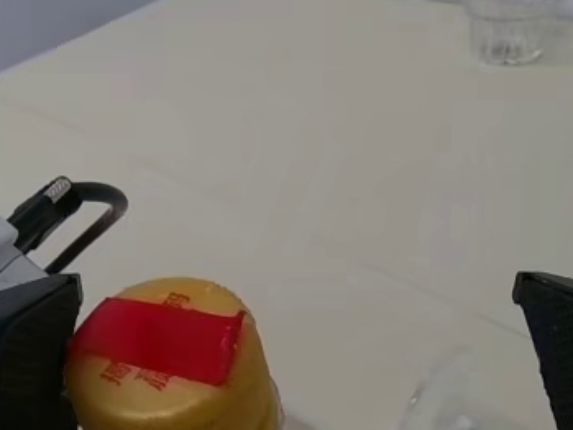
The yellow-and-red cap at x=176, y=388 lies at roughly 3.3 inches from the camera.
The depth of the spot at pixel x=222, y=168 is 19.3 inches.
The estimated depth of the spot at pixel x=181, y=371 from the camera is 3.4 inches.
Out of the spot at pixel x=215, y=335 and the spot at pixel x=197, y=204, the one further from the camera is the spot at pixel x=197, y=204.
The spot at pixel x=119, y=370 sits 3.5 inches from the camera.
